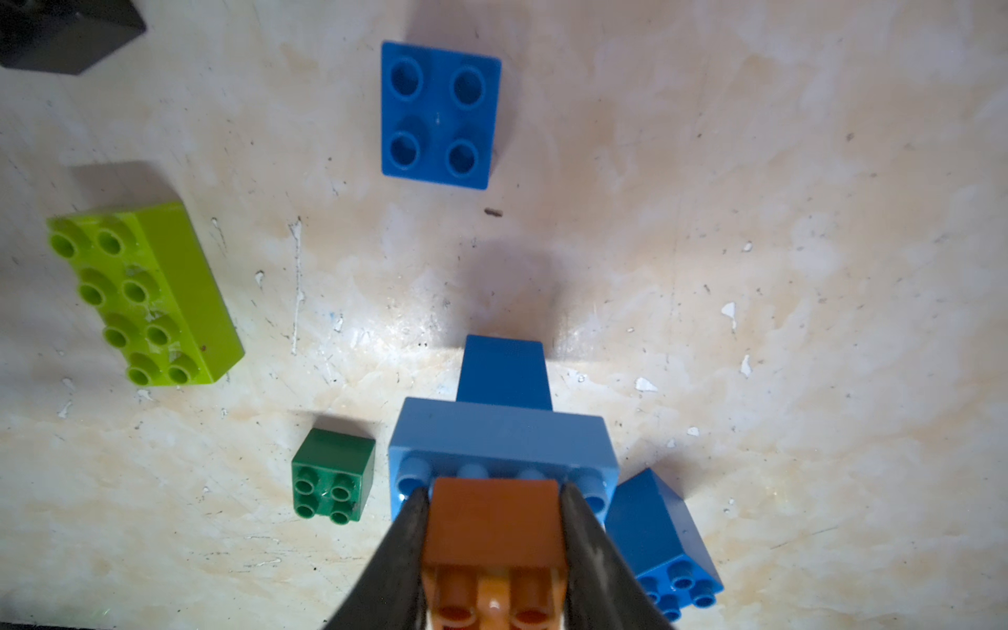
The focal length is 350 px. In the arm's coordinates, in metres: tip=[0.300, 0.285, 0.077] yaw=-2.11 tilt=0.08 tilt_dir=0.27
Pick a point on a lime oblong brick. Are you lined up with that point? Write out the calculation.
Lime oblong brick: pixel (134, 256)
Spot straight below the gripper: (495, 504)
Error right in the picture ≈ -0.124 m
Error up in the picture ≈ 0.050 m
Picture right, in the arm's axes = (cos(yaw), sin(yaw)) = (cos(-2.11), sin(-2.11)) = (-0.513, -0.858)
Picture up, in the arm's axes = (-sin(yaw), cos(yaw)) = (0.858, -0.513)
Move = error right × picture right + error up × picture up = -0.124 × (-0.513, -0.858) + 0.050 × (0.858, -0.513) = (0.107, 0.081) m
New position = tip + move = (0.300, 0.285) + (0.107, 0.081) = (0.407, 0.366) m
Length of the move = √(0.107² + 0.081²) = 0.134 m
Lined up (within 0.02 m)? 0.134 ≥ 0.02, so no
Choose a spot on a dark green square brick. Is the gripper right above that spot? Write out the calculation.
Dark green square brick: pixel (334, 460)
Spot straight below the gripper: (495, 504)
Error right in the picture ≈ -0.076 m
Error up in the picture ≈ -0.041 m (measured parallel to the ground, though from here the point appears above the landing spot)
Picture right, in the arm's axes = (cos(yaw), sin(yaw)) = (cos(-2.11), sin(-2.11)) = (-0.513, -0.858)
Picture up, in the arm's axes = (-sin(yaw), cos(yaw)) = (0.858, -0.513)
Move = error right × picture right + error up × picture up = -0.076 × (-0.513, -0.858) + (-0.041) × (0.858, -0.513) = (0.004, 0.086) m
New position = tip + move = (0.300, 0.285) + (0.004, 0.086) = (0.304, 0.371) m
Length of the move = √(0.004² + 0.086²) = 0.086 m
Lined up (within 0.02 m)? 0.086 ≥ 0.02, so no
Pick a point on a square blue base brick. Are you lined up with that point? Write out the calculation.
Square blue base brick: pixel (439, 86)
Spot straight below the gripper: (495, 504)
Error right in the picture ≈ -0.018 m
Error up in the picture ≈ 0.096 m
Picture right, in the arm's axes = (cos(yaw), sin(yaw)) = (cos(-2.11), sin(-2.11)) = (-0.513, -0.858)
Picture up, in the arm's axes = (-sin(yaw), cos(yaw)) = (0.858, -0.513)
Move = error right × picture right + error up × picture up = -0.018 × (-0.513, -0.858) + 0.096 × (0.858, -0.513) = (0.092, -0.034) m
New position = tip + move = (0.300, 0.285) + (0.092, -0.034) = (0.392, 0.251) m
Length of the move = √(0.092² + (-0.034)²) = 0.098 m
Lined up (within 0.02 m)? 0.098 ≥ 0.02, so no
